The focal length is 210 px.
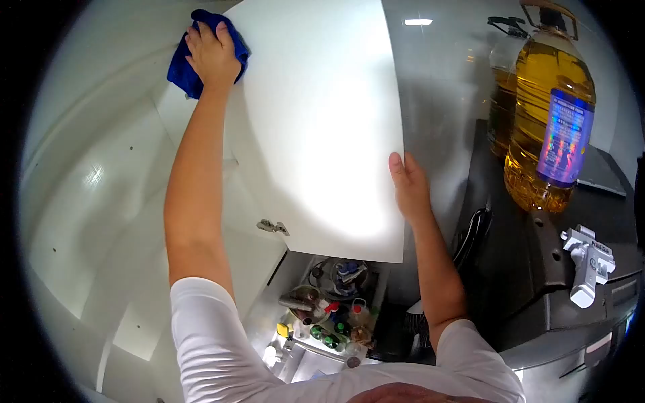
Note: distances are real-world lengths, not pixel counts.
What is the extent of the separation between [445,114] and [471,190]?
32.1cm

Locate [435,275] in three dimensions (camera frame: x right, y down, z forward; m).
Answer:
(0.186, 0.135, 0.338)

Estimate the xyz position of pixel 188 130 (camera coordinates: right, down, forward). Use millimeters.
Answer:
(-216, -106, 232)

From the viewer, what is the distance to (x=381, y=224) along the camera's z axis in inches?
18.43

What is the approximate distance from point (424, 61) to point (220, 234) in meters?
0.75

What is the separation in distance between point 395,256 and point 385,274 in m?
0.85

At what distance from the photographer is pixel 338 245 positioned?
557mm

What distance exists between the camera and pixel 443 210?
2.675 feet

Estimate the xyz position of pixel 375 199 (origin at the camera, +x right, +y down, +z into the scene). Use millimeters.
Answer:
(82, -8, 427)

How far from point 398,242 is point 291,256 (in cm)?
84.9

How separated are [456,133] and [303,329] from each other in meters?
1.34

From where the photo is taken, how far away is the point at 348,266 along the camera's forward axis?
1240 millimetres

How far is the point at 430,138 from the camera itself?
65.1 centimetres

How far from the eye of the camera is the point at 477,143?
1.918ft

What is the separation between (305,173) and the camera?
1.423ft

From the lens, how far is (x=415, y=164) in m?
0.36

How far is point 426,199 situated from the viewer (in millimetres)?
349

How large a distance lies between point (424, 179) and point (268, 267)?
1.745ft
